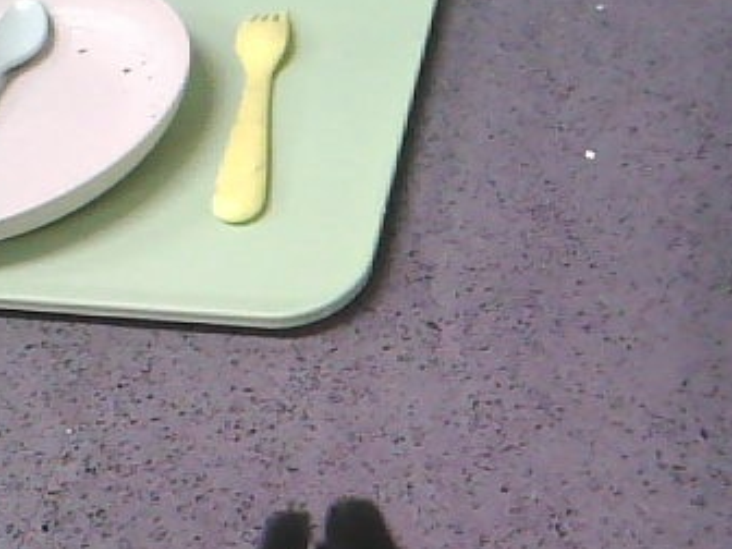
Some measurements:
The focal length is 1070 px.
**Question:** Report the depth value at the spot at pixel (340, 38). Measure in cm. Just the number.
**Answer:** 52.9

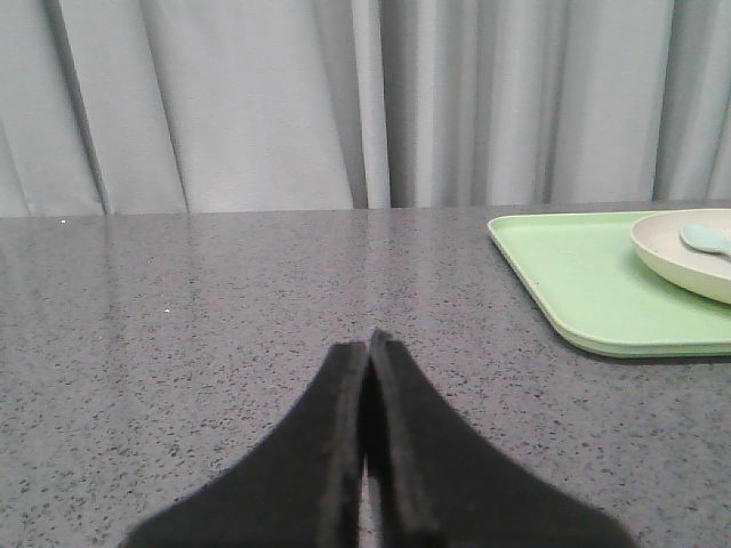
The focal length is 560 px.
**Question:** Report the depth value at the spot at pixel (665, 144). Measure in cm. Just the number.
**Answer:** 66.3

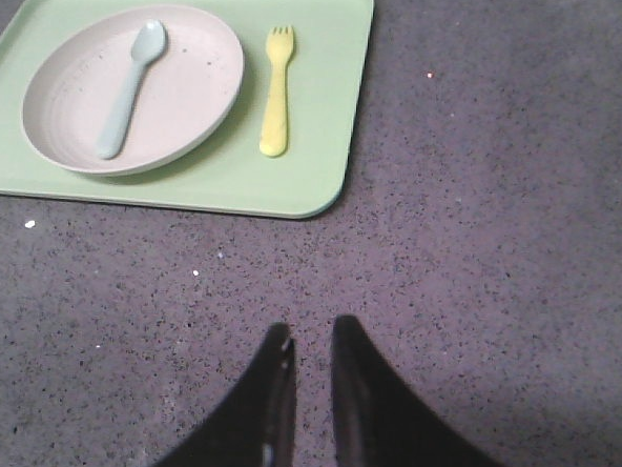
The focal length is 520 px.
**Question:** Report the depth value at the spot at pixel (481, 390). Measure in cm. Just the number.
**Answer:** 31.1

